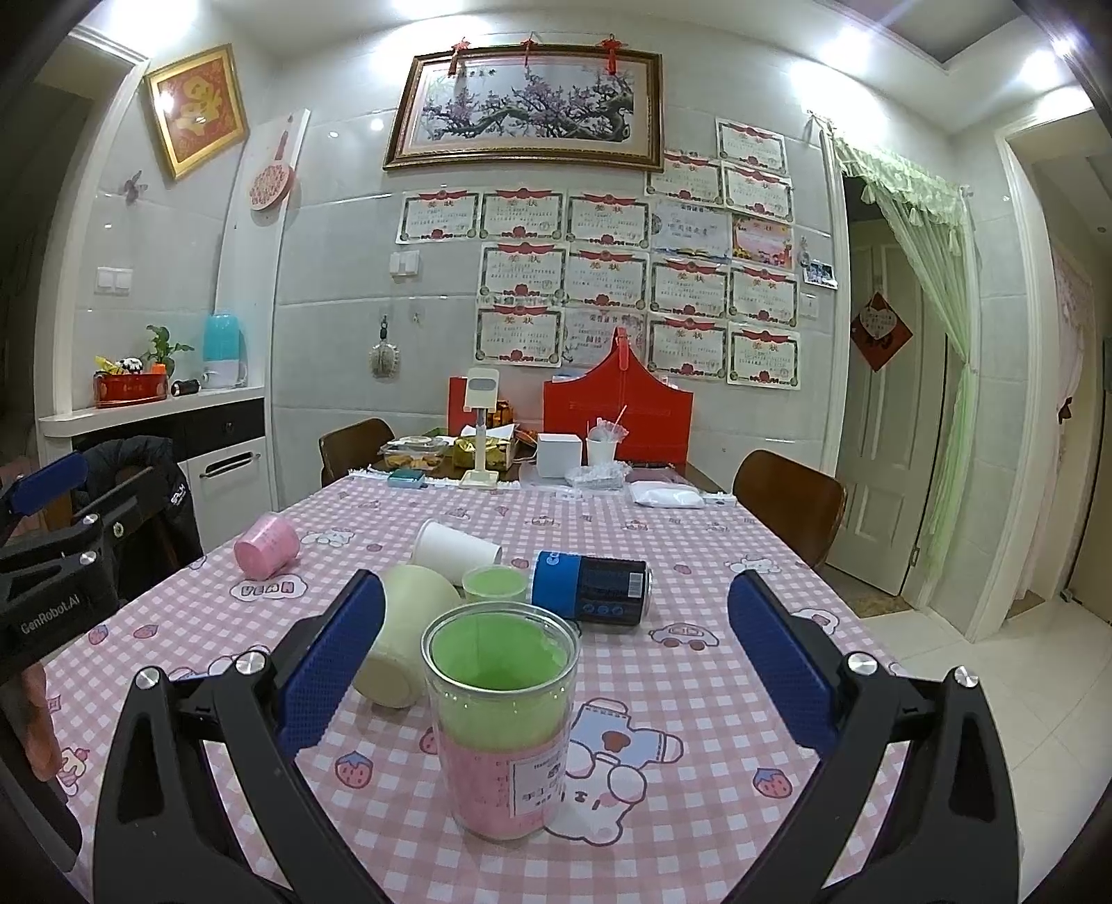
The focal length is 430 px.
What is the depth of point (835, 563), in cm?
205.4
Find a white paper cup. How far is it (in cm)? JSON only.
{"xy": [445, 551], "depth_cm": 44.0}
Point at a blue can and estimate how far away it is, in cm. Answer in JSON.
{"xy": [584, 588], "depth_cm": 38.9}
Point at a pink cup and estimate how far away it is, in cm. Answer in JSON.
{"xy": [268, 544], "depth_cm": 40.7}
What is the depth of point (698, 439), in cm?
136.5
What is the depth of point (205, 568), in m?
0.39
